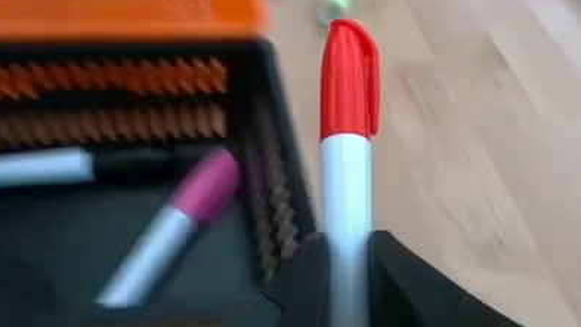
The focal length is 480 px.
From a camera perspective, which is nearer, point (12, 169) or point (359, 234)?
point (359, 234)

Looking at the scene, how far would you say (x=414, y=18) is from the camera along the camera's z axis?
31.6 cm

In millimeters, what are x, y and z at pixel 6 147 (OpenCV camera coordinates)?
(-119, -7, 203)

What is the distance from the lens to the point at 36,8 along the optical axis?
0.266 metres

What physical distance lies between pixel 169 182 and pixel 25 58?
74mm

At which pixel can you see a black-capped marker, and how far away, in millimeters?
(42,167), 196 millimeters

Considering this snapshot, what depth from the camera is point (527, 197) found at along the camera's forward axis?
9.39 inches

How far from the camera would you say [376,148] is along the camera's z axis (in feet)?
0.802

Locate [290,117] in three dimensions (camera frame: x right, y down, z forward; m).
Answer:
(0.000, -0.016, 0.172)

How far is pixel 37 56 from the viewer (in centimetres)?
18.0

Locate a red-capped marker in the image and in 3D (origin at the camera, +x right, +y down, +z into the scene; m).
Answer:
[346, 182], at (0.013, 0.004, 0.110)

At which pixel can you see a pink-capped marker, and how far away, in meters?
(172, 230), 0.186 meters

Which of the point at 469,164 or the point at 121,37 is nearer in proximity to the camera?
the point at 121,37

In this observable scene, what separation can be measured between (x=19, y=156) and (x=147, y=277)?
0.261ft

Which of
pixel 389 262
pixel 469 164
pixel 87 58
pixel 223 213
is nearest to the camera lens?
pixel 389 262

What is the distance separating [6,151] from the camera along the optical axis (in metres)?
0.204

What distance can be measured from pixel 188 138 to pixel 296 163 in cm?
7.8

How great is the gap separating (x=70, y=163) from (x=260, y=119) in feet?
0.265

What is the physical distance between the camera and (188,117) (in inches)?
8.38

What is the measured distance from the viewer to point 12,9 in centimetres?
26.2
